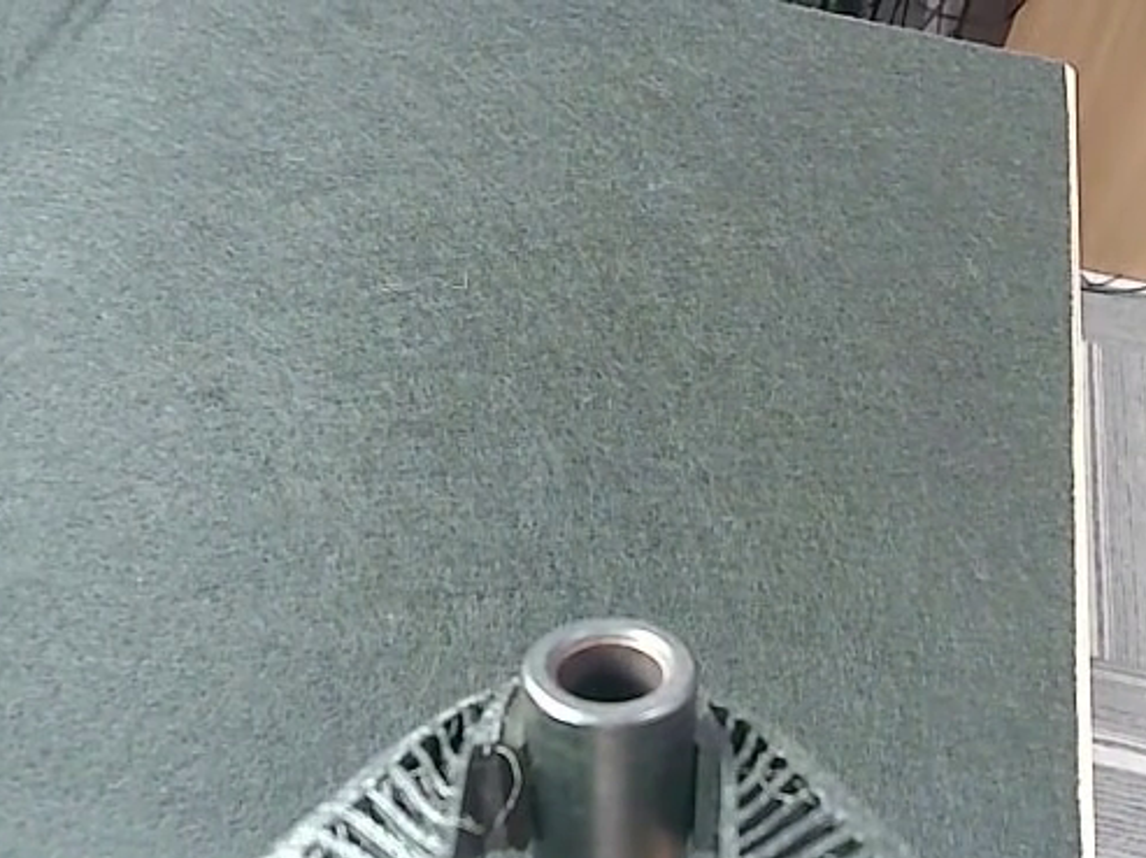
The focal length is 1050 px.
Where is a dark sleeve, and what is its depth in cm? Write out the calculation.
Pixel: (610, 805)
Endpoints: (521, 783), (695, 792)
Size in the image = √((695 − 521)² + (792 − 783)²) = 174 px
Physical size ≈ 2.0 cm
Distance = focal length × physical size ÷ size in the image = 1050 × 2.0 ÷ 174 = 12.1 cm
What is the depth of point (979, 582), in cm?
22.7
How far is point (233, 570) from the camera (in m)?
0.214
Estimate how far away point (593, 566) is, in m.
0.221
